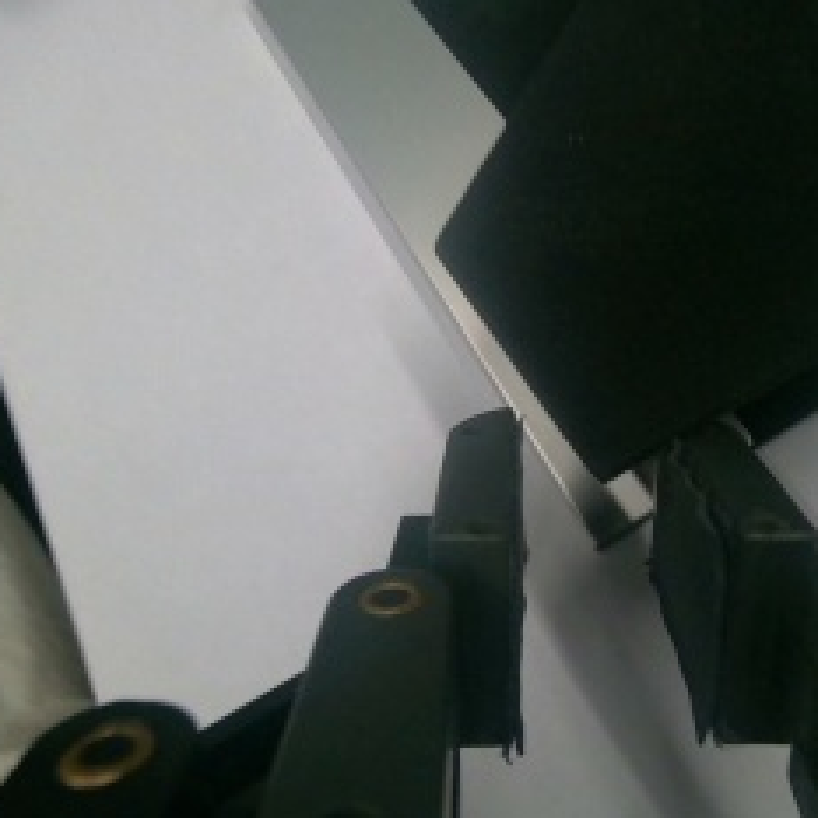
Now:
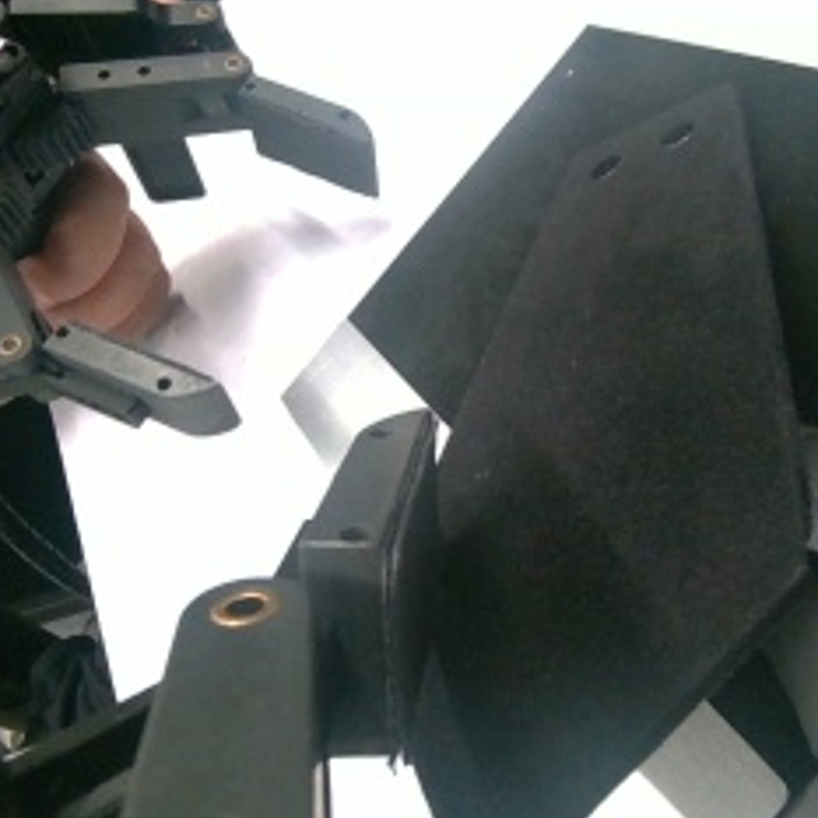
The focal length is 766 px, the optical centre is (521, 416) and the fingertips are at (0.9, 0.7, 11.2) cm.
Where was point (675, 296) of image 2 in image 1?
[794, 40]
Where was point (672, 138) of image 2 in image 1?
out of view
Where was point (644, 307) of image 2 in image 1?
[759, 38]
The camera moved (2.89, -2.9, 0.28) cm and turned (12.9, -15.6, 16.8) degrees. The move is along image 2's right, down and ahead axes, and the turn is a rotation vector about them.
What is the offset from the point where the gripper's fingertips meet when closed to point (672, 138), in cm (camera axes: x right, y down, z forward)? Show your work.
Match in image 1: out of view, so can't triangulate
Estimated depth ~ 15.4 cm
Right of the camera = (x - centre x) * depth / focal length = (672 - 521) * 15.4 / 766 = 3.0 cm
Down from the camera = (y - centre y) * depth / focal length = (138 - 416) * 15.4 / 766 = -5.6 cm
From the fingertips = (right, down, depth) - fingertips = (3.0, -5.6, 15.4) - (0.9, 0.7, 11.2) = (2.1, -6.3, 4.2) cm
Between the fingers? no
